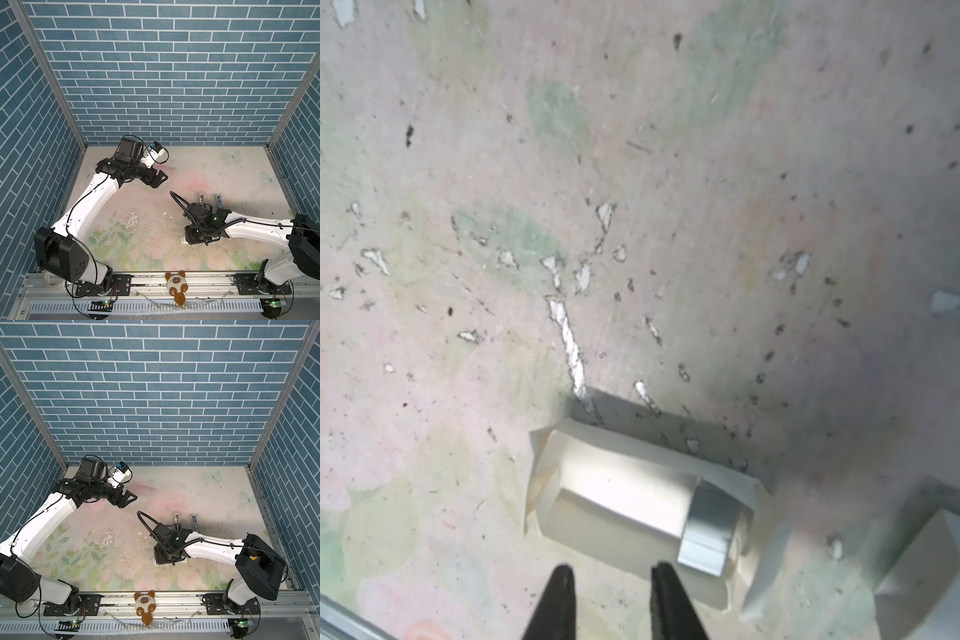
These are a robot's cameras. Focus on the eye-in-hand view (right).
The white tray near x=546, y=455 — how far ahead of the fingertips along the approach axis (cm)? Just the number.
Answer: 4
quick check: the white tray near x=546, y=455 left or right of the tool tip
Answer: left
